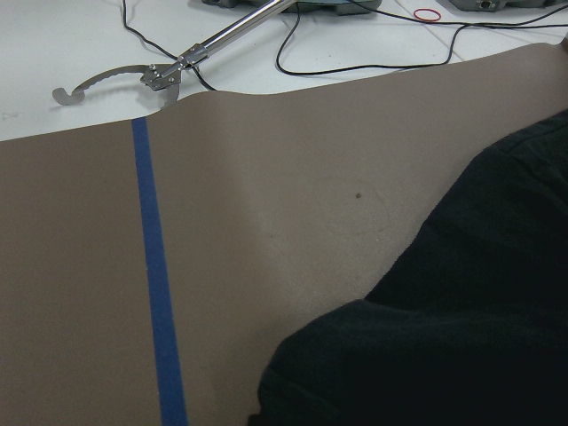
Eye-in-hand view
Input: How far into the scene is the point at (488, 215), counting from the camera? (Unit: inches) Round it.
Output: around 9 in
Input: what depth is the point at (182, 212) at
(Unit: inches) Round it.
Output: around 9 in
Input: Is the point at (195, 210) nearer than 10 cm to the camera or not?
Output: no
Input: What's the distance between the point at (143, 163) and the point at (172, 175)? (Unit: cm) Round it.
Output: around 2 cm
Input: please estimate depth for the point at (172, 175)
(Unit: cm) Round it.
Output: around 26 cm
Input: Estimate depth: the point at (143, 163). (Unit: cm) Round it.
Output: around 26 cm
